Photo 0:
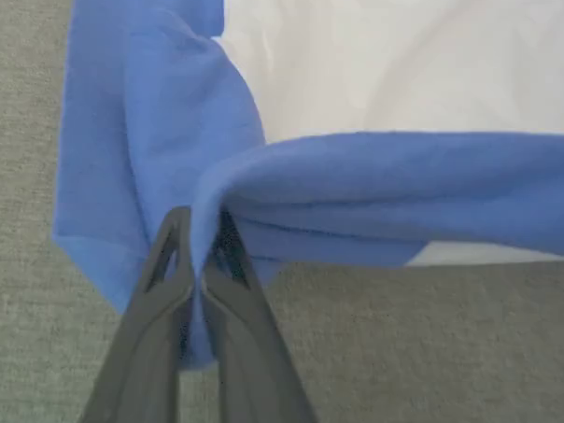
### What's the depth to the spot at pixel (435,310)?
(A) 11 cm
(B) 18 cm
B

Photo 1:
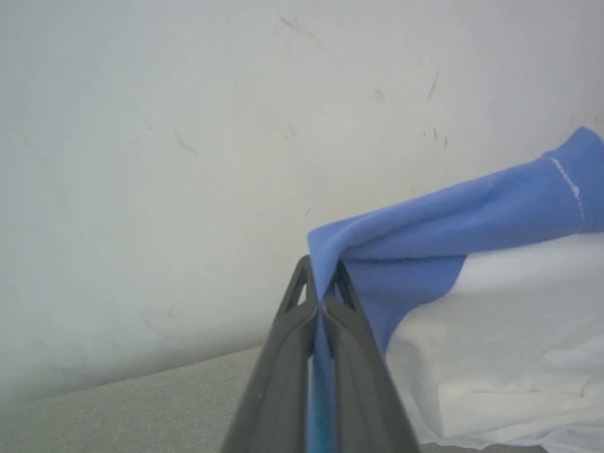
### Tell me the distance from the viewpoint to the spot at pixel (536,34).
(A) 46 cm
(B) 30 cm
B

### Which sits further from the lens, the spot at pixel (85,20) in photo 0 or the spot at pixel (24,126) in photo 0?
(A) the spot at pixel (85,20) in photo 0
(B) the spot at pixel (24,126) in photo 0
A

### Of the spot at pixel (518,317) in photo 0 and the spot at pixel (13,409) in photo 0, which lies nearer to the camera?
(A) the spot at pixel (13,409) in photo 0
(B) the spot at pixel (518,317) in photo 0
A

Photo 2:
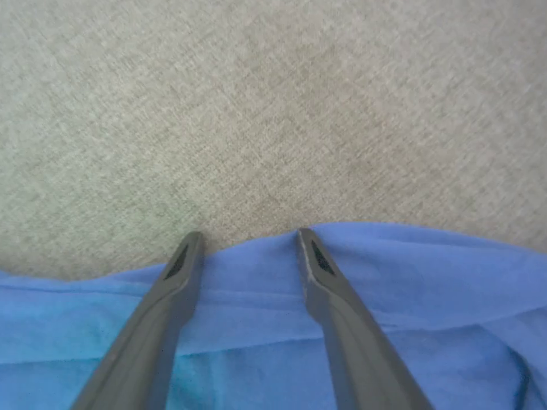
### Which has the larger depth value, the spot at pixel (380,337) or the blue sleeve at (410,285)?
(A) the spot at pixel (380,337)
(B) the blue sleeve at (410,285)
B

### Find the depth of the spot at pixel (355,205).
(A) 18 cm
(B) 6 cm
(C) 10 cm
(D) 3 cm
C

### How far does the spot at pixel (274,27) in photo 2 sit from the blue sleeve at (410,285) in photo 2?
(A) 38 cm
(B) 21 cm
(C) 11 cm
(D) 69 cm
C

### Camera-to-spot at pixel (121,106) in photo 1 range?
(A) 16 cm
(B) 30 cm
B

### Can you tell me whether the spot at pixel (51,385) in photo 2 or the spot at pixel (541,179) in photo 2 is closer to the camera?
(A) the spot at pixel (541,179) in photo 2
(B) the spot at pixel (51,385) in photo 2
B

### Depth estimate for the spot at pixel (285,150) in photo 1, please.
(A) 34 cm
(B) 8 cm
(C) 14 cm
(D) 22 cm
A

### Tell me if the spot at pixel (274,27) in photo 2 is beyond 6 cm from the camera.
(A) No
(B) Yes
B

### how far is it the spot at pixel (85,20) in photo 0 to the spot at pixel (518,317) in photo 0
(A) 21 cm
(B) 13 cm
A

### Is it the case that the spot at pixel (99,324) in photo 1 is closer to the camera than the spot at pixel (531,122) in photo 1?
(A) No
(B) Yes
A

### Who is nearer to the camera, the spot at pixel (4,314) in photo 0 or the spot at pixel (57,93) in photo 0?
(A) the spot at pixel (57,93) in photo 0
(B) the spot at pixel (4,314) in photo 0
B

